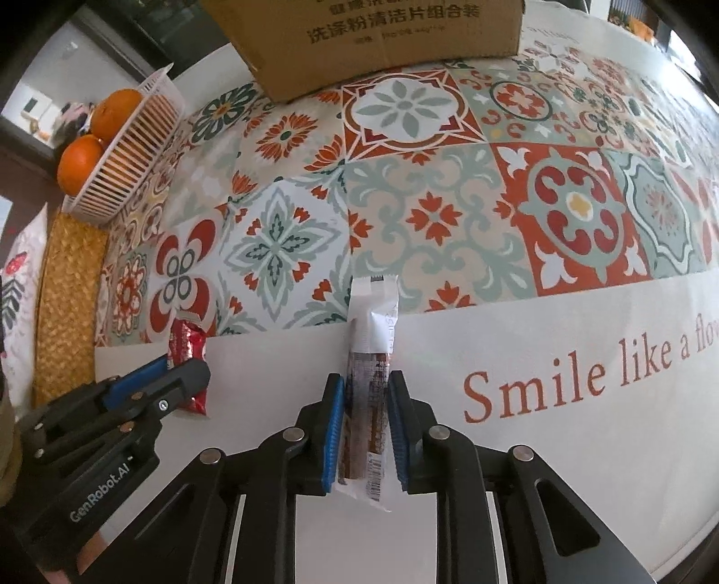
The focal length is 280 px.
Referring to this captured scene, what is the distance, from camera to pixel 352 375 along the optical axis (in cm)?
11.7

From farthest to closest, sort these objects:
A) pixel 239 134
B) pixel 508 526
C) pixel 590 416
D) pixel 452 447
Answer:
pixel 239 134 → pixel 590 416 → pixel 452 447 → pixel 508 526

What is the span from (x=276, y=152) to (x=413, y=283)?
0.145 m

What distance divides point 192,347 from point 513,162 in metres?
0.215

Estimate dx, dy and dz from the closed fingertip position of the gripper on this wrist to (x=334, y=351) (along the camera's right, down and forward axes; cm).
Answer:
(-1.6, -1.5, 0.8)

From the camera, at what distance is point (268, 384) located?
14.3 centimetres

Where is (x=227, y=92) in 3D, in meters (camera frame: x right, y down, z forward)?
(-0.166, -0.263, 0.228)

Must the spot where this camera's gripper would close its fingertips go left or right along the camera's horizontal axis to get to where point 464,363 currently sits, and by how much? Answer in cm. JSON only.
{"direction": "right", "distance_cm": 4.6}

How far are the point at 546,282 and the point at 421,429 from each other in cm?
9.7

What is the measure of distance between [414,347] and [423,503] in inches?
3.21

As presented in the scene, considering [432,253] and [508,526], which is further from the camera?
[432,253]

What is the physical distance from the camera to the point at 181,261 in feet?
0.591

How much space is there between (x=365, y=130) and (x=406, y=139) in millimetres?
30

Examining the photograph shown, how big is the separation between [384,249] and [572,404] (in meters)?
0.127

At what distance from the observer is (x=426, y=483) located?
0.066 meters

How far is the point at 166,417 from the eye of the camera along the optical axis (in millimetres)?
159

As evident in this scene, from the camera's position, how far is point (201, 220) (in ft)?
0.599

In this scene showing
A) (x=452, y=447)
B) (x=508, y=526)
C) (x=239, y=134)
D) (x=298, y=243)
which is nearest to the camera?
(x=508, y=526)

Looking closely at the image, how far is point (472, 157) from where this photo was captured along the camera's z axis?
13.9cm

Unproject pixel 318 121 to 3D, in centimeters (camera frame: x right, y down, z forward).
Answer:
(-3.4, -14.2, 17.2)

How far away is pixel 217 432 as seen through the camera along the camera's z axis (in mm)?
146

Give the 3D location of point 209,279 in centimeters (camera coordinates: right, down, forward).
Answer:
(-10.5, -2.0, 16.8)

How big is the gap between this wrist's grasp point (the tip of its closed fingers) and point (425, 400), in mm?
29

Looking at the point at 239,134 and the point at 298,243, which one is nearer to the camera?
the point at 298,243

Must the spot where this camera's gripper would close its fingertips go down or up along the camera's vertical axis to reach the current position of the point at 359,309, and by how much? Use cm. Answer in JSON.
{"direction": "up", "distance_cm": 3.6}

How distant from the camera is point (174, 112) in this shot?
0.226 meters
